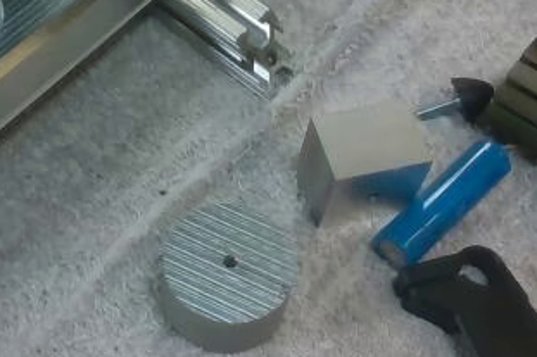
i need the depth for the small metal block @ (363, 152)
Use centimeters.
39.9 cm.
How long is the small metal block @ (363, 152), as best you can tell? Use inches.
2.1 in.
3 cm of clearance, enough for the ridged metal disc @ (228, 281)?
No.
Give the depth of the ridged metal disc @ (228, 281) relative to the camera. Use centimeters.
38.1 cm.
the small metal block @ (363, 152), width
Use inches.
1.3 in.
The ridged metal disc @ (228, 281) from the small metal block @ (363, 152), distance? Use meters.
0.073 m.
